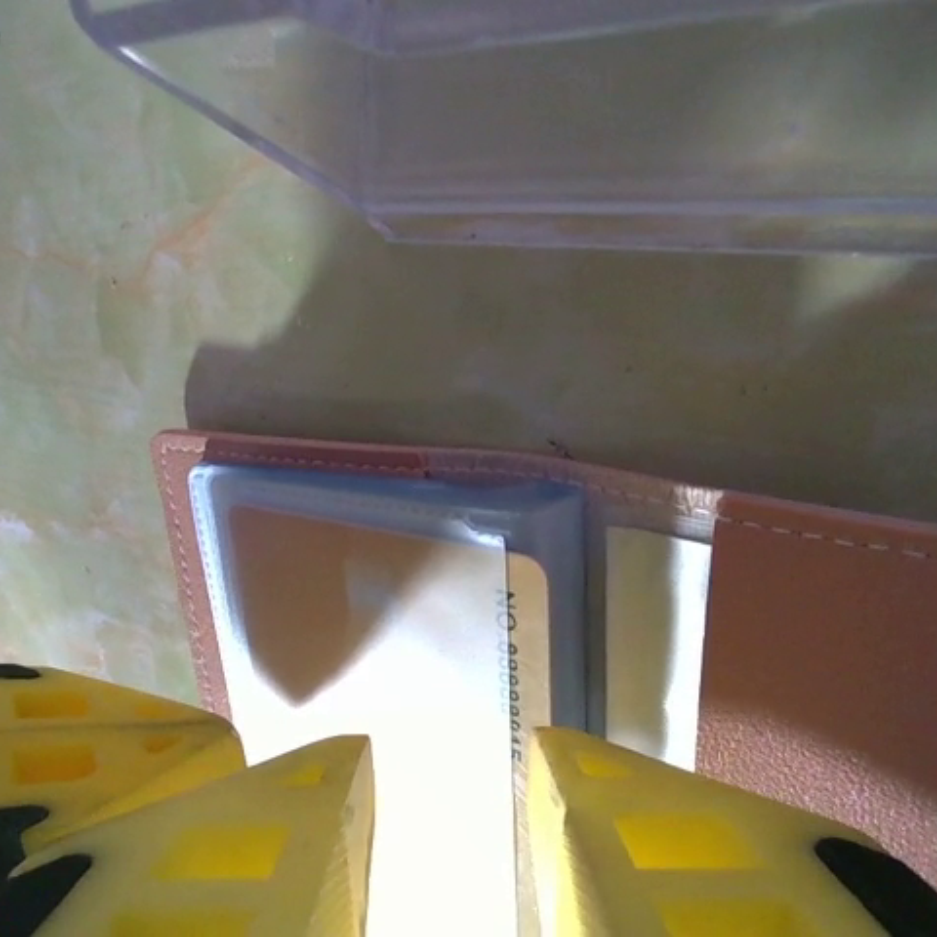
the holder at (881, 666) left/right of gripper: right
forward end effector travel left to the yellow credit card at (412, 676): 1.5 centimeters
